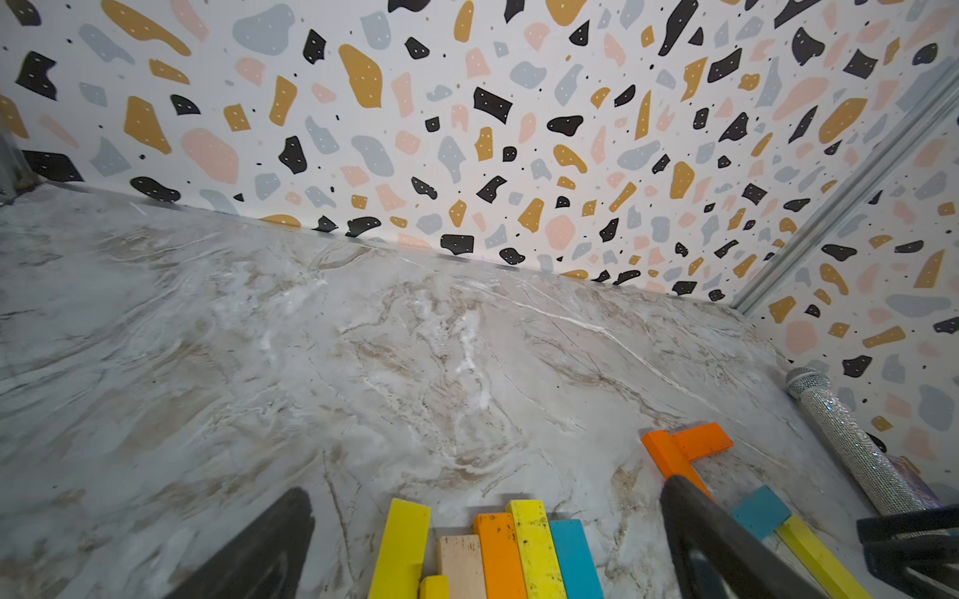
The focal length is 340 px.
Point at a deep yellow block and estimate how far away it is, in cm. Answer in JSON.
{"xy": [397, 570], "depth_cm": 21.4}
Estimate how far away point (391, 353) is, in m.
0.356
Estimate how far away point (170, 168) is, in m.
0.414
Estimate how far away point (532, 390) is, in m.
0.379
